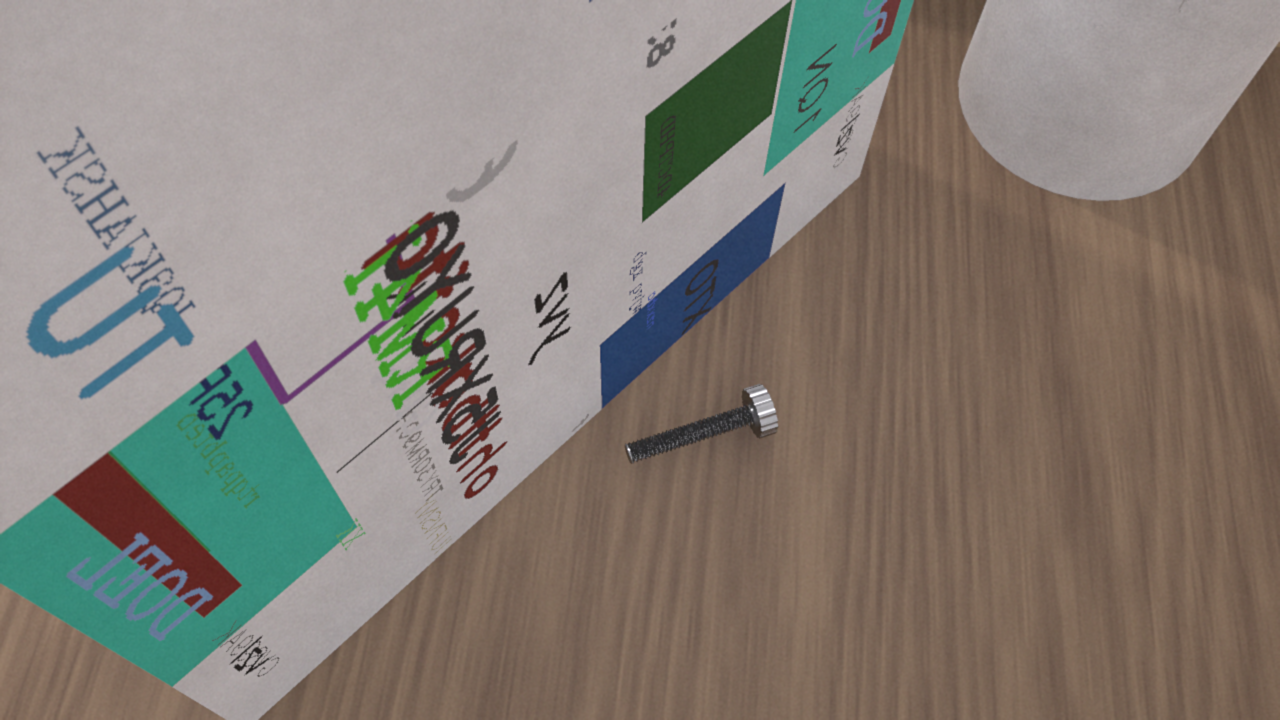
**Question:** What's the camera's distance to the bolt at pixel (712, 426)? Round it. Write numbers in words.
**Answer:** ten inches

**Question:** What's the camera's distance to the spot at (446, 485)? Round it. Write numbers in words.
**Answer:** nine inches

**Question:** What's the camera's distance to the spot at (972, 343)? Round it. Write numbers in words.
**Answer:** eleven inches

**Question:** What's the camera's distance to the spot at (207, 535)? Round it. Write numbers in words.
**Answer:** seven inches

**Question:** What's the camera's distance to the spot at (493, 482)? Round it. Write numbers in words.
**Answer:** ten inches

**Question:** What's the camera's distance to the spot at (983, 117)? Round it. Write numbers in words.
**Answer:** twelve inches

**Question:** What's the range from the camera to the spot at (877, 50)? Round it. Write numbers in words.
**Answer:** ten inches

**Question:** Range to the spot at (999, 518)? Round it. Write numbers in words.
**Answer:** ten inches

